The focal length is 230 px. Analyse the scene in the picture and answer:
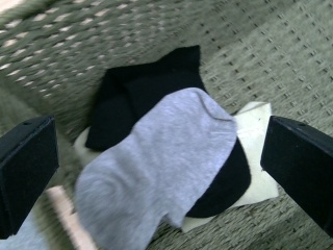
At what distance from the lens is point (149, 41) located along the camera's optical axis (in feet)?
0.733

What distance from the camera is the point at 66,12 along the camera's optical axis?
13.6 centimetres

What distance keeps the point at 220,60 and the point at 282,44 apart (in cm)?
6.7

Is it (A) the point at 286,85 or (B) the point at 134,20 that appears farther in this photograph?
(A) the point at 286,85

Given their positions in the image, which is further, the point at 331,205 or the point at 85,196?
the point at 85,196

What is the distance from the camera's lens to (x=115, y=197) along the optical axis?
0.147m

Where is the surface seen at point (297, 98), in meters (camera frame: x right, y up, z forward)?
(0.128, 0.026, 0.235)

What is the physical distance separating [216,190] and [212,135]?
44mm

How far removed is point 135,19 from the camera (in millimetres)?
183

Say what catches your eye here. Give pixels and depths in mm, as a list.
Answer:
- pale grey sock [159,161]: 175 mm
- black sock [143,88]: 197 mm

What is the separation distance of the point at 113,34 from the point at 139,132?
0.084 m

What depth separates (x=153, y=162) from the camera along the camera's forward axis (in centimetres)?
17.4

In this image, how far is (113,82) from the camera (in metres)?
0.204

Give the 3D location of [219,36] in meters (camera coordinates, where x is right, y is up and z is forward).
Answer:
(0.056, 0.094, 0.243)

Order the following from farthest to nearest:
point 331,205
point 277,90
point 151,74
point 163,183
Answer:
1. point 277,90
2. point 151,74
3. point 163,183
4. point 331,205

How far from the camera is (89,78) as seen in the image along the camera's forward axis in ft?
0.717

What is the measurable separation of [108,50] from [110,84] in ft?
0.100

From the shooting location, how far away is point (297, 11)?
0.253 meters
